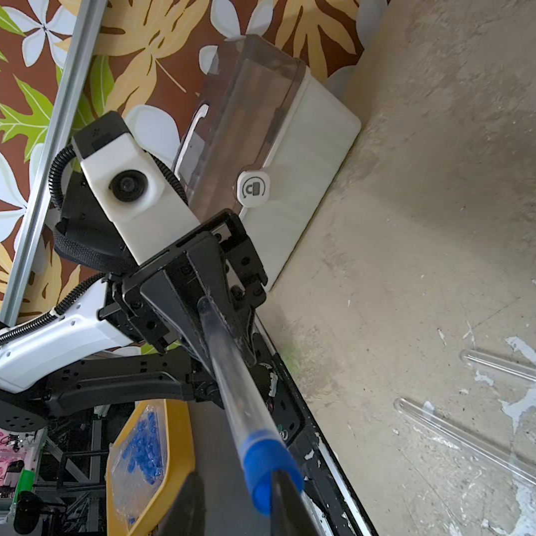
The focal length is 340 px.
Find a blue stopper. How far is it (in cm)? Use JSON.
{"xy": [267, 457], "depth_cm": 9.9}
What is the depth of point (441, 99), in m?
0.42
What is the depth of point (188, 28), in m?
0.54
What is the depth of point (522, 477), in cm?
26.8
